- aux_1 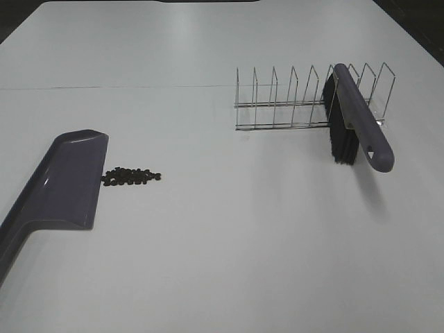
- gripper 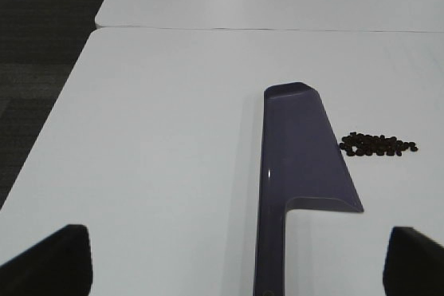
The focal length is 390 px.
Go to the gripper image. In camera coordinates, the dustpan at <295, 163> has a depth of 474 mm.
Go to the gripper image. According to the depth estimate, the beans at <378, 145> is 504 mm from the camera.
